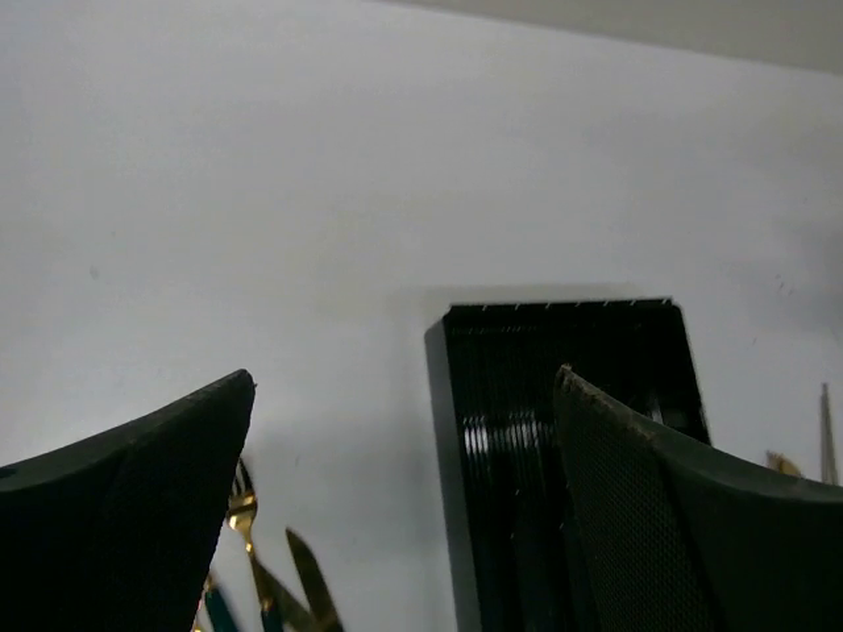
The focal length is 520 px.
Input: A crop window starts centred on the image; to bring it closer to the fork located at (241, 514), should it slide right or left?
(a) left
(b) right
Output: a
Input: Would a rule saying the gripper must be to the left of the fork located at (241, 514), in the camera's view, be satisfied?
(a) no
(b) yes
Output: a
